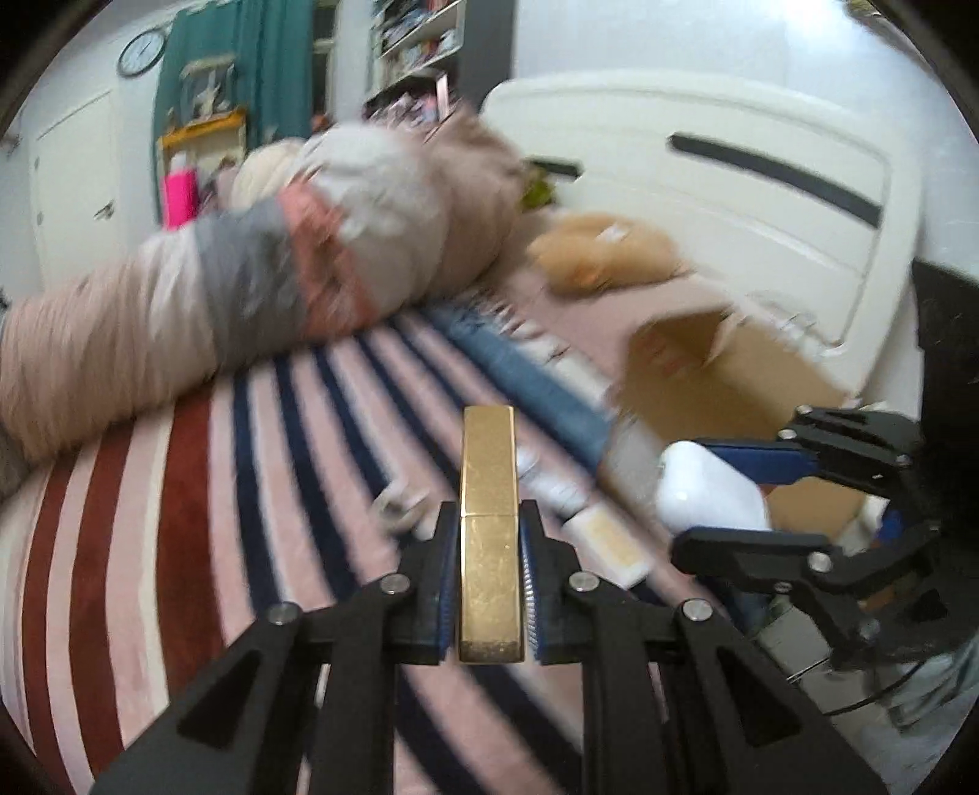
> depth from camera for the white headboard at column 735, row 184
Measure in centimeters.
56 centimeters.
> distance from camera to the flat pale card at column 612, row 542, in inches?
I'd say 12 inches.
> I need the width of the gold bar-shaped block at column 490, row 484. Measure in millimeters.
Probably around 18 millimeters.
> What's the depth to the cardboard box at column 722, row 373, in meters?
Estimated at 0.34 meters.
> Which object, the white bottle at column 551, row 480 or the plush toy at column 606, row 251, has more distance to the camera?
The farther one is the plush toy.
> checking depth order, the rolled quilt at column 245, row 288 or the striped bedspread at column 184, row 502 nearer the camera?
The closer one is the striped bedspread.
